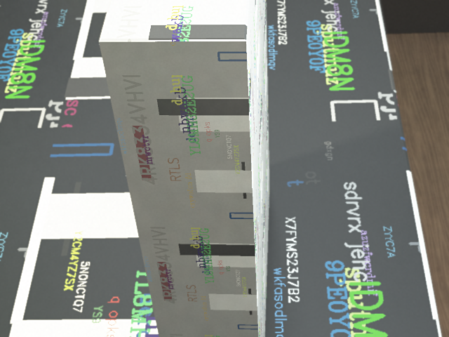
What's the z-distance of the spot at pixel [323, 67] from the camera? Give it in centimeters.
About 71.2 cm.
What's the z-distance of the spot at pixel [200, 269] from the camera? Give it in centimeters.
About 37.9 cm.
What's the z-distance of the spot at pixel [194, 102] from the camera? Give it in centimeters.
About 30.4 cm.
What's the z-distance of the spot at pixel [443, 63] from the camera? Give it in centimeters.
About 188.8 cm.
